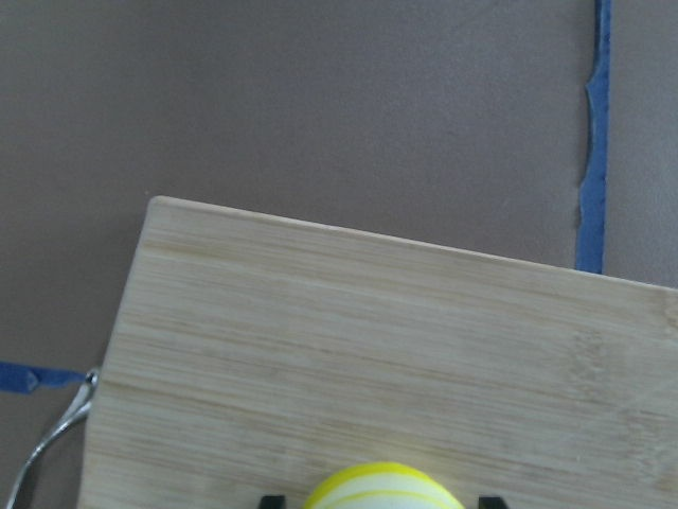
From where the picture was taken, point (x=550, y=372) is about 6.4 inches away.
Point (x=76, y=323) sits 7.1 inches from the camera.
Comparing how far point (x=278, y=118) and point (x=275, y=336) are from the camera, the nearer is point (x=275, y=336).
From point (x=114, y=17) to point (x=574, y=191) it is 7.9 inches.
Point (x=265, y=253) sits 6.7 inches from the camera.
